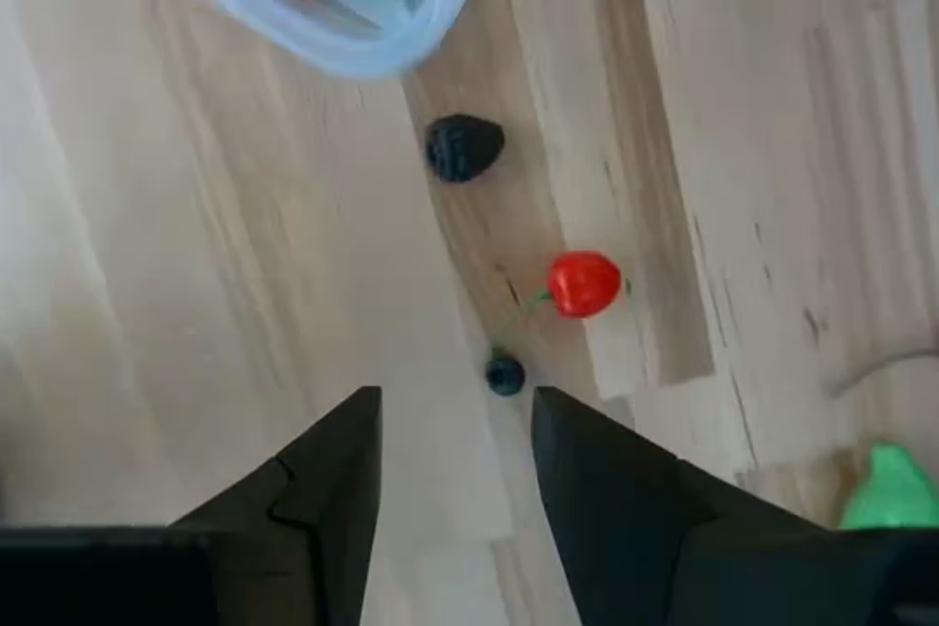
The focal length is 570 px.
gripper right or left of the small dark berry at (505, 376)?
left
gripper close to the red berry at (583, 284): should it move right or left to back off?
left
To decrease the distance from the larger dark berry at (465, 146), which vertical direction in the image should the gripper take?
up
